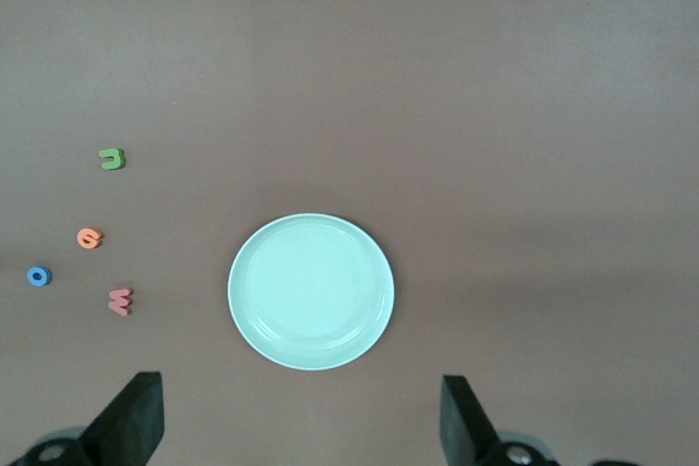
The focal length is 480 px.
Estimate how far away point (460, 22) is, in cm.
52.6
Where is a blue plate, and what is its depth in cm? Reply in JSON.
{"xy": [311, 284], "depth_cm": 58.2}
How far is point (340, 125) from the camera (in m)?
0.551
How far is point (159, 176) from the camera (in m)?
0.566
